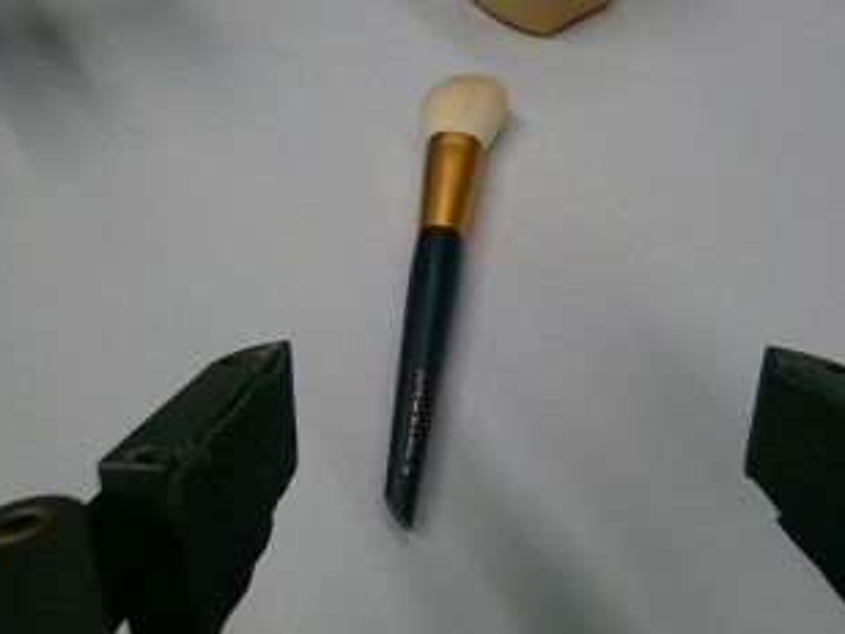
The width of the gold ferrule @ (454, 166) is 1.9 centimeters.
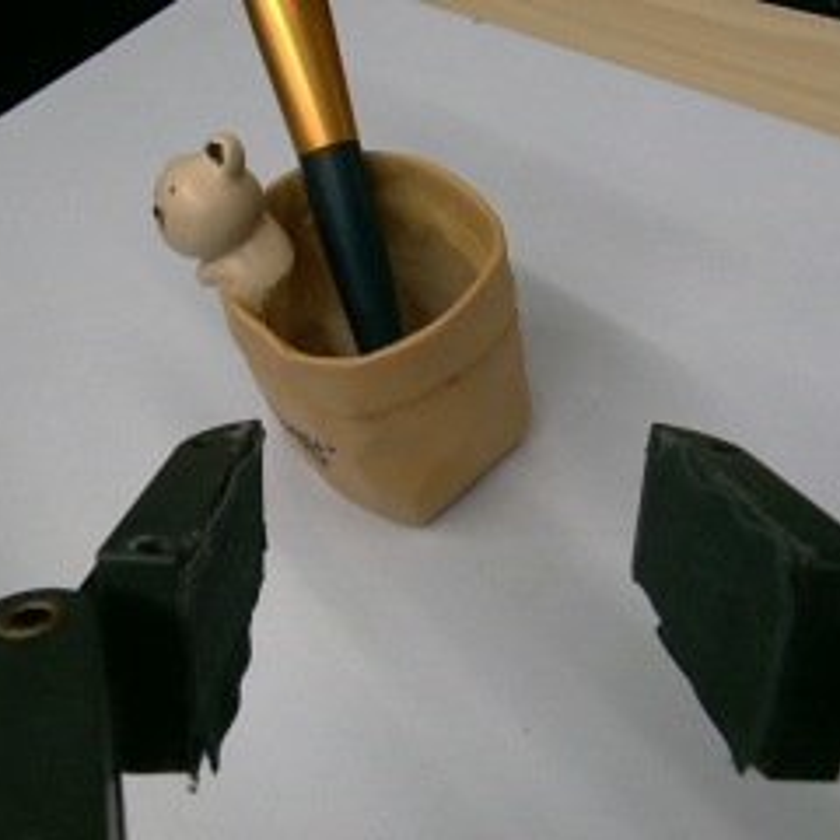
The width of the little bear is 2.2 centimeters.
